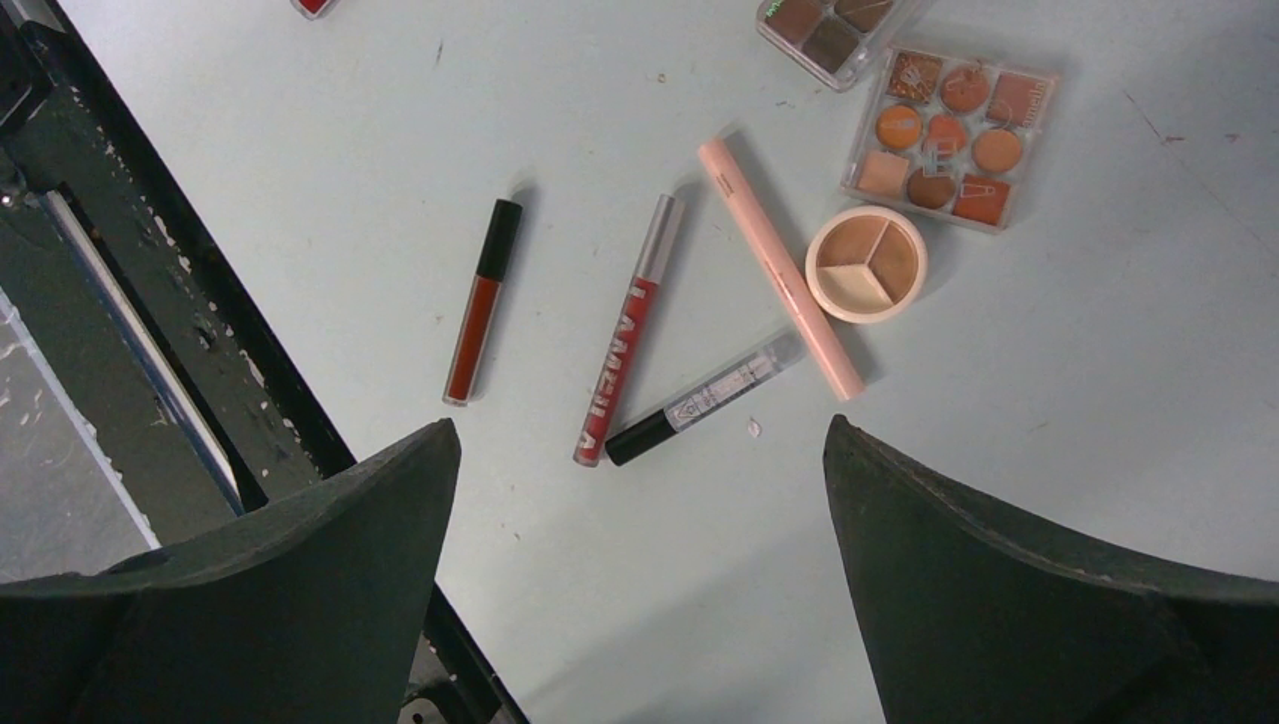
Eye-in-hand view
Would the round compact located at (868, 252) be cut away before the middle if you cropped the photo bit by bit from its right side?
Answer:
yes
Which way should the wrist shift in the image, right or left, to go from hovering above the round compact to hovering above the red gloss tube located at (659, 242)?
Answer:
left
